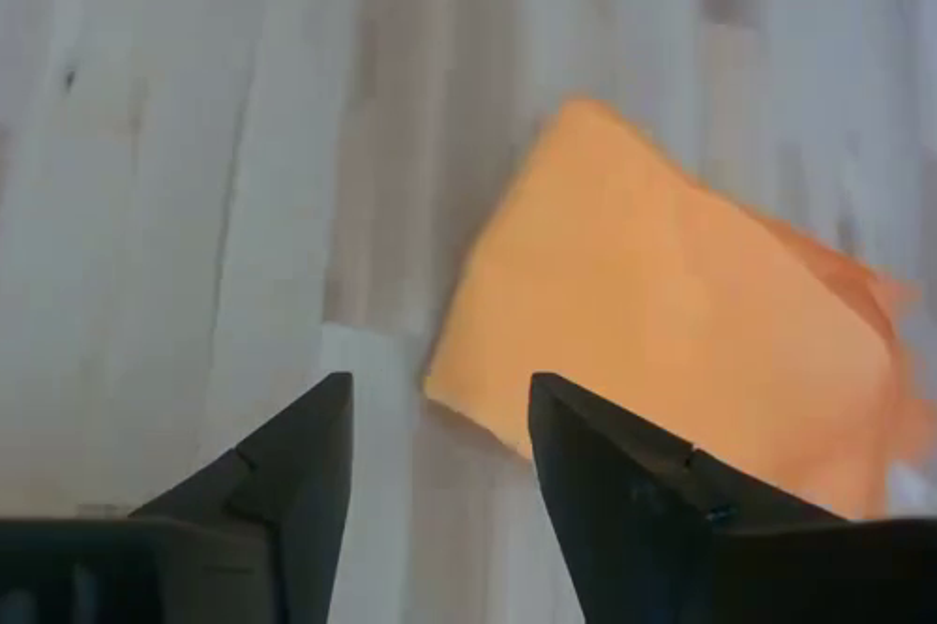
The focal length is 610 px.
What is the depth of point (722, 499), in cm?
6.2
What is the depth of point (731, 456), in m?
0.27
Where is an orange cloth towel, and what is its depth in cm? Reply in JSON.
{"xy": [641, 289], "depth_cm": 28.2}
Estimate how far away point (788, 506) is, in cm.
6.0
